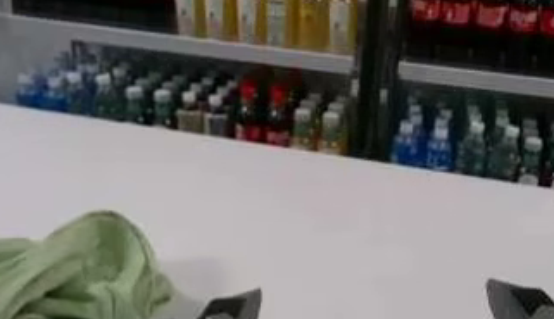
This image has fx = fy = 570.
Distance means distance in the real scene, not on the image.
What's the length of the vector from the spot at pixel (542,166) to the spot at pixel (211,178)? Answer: around 3.3ft
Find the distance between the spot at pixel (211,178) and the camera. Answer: around 1.9ft
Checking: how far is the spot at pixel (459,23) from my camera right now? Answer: around 4.0ft
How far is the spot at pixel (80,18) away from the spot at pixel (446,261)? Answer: around 4.1ft
